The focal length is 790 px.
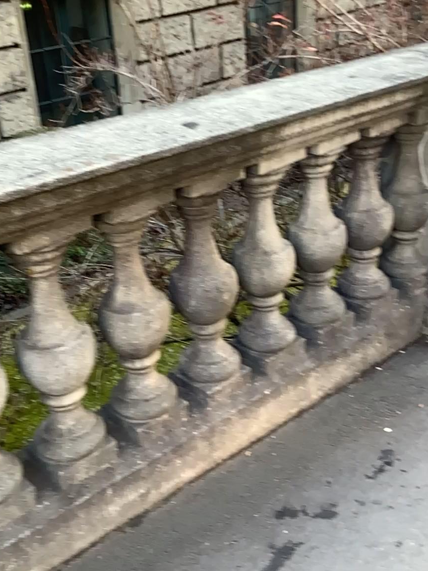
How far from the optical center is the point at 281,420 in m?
2.55

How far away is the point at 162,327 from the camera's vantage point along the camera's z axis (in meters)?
2.19

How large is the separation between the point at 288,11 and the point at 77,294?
165 centimetres

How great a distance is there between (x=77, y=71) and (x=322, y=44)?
111cm

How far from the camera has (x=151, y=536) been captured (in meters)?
2.14

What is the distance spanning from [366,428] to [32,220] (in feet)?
4.49

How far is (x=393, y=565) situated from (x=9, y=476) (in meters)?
0.98

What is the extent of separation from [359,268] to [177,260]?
0.85 meters

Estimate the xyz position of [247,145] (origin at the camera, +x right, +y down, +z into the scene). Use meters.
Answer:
(0.09, -0.37, 2.06)

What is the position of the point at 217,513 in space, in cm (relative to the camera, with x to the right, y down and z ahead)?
(1, 63, 222)

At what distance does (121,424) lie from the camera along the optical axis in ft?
7.10

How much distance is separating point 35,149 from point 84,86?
176 cm

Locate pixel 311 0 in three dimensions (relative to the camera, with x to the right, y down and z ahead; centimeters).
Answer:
(36, -104, 283)

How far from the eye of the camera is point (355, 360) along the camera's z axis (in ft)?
9.09

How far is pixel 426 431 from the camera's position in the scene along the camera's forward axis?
253 centimetres

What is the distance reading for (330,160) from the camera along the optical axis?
2.56 m

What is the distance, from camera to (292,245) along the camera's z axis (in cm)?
259

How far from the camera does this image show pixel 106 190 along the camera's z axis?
180 cm
